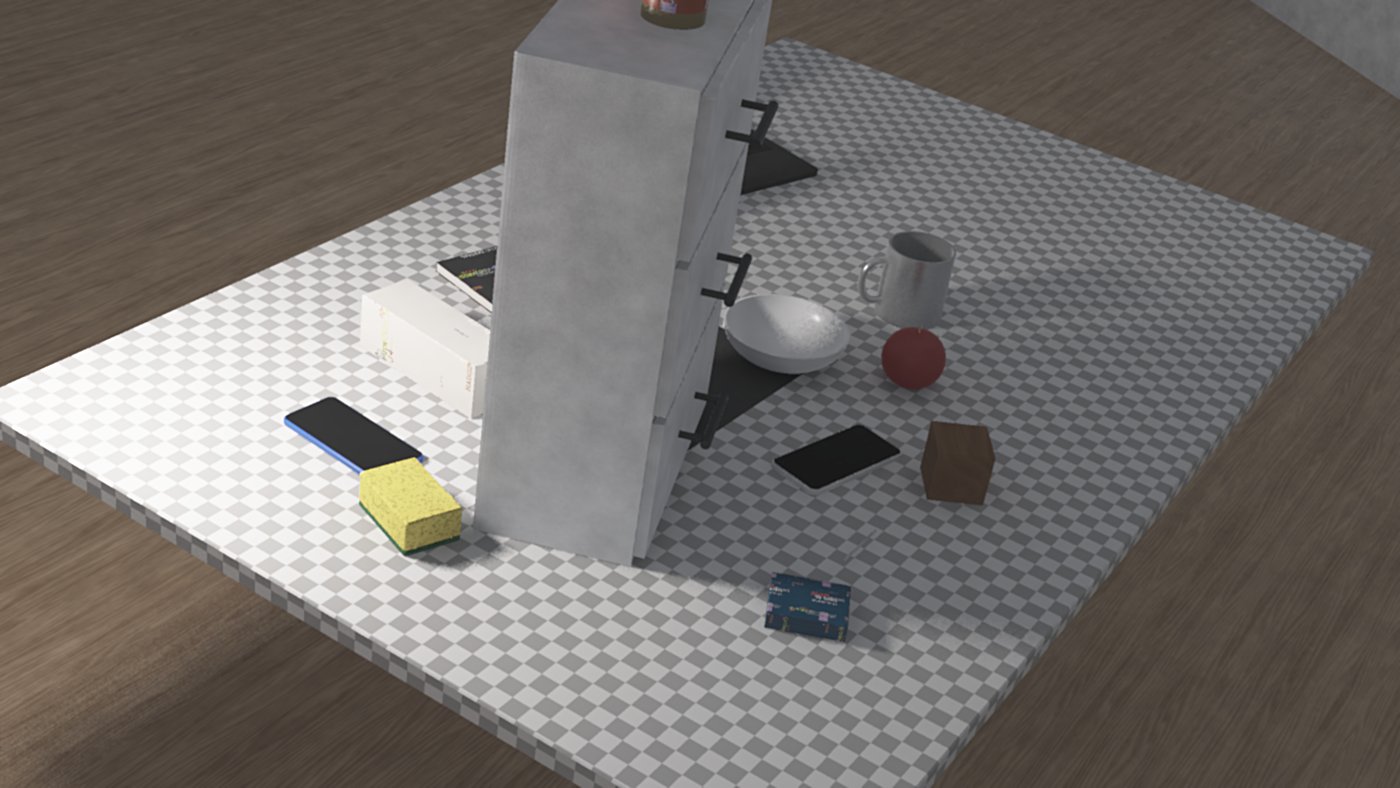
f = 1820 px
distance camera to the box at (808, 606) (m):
1.77
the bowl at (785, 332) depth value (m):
2.25
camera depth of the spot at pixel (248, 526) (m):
1.79
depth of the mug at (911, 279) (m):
2.28
